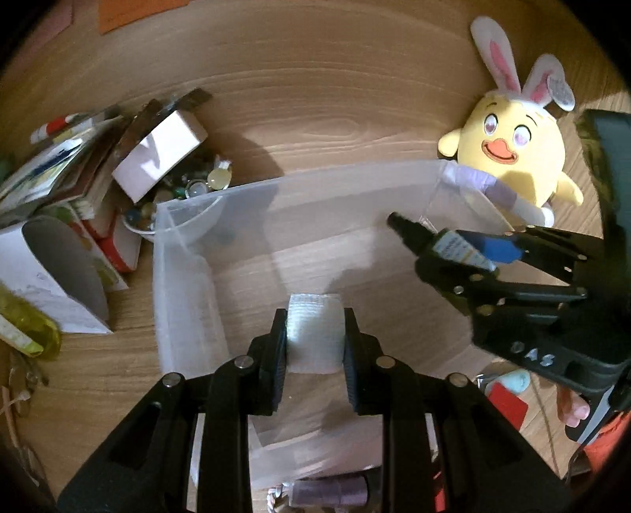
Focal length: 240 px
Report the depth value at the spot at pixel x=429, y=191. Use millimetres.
227 millimetres

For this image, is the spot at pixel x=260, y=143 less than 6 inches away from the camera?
No

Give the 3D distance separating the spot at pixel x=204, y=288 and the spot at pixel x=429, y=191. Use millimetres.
231 millimetres

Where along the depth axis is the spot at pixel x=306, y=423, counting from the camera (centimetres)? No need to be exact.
13 centimetres

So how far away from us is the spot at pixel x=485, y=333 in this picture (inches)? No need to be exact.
3 inches

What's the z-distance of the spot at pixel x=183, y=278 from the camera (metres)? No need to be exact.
0.14 metres

